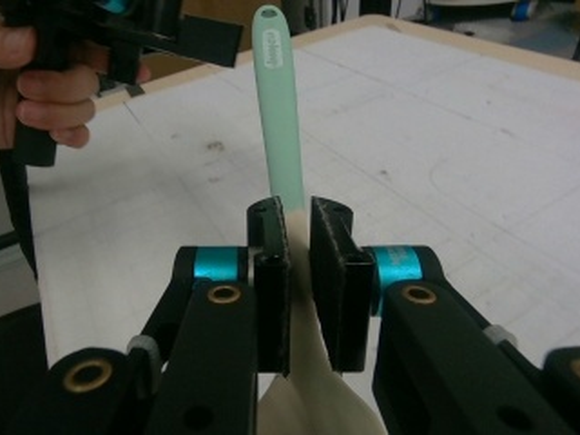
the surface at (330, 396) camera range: 9 cm.
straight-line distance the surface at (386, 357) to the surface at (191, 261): 4 cm.
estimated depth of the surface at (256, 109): 42 cm.
